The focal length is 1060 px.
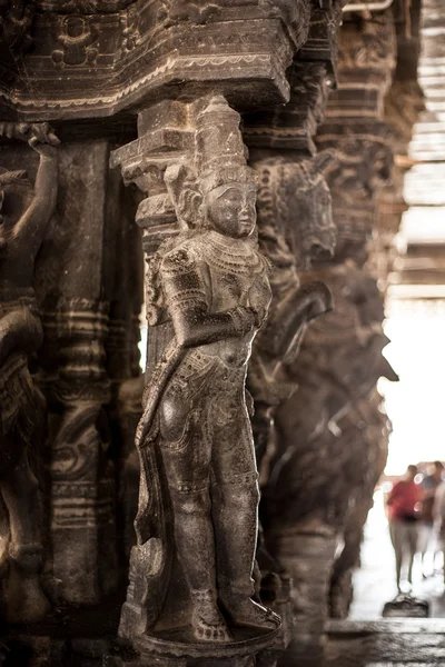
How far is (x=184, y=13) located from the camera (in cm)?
446

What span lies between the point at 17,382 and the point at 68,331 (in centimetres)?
46

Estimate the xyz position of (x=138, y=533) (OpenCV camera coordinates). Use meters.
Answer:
(-0.35, 0.84, 4.44)

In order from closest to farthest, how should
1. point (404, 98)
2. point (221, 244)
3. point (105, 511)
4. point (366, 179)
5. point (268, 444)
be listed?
point (221, 244) → point (105, 511) → point (268, 444) → point (366, 179) → point (404, 98)

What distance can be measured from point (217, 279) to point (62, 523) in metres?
1.57

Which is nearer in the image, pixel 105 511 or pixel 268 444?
pixel 105 511

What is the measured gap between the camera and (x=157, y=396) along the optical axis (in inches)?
170

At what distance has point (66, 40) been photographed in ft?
16.8

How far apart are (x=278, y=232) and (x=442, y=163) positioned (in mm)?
7023

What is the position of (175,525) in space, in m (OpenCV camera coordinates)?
(-0.20, 0.81, 4.45)

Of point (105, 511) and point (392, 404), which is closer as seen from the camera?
point (105, 511)

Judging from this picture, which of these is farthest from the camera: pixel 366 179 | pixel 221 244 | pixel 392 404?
pixel 392 404

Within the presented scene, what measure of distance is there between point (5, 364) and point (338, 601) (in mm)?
5893

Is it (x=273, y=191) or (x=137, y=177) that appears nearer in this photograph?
(x=137, y=177)

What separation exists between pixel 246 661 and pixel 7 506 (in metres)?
1.37

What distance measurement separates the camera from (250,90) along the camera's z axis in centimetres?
456

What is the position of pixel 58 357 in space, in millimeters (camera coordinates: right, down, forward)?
(-815, 119, 5254)

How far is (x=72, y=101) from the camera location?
505 cm

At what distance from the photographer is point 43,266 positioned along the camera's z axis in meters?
5.24

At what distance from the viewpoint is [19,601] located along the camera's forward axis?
4879 mm

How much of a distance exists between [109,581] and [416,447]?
1472 centimetres

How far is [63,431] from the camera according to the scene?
5.16 m

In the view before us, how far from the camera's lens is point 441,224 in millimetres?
14711
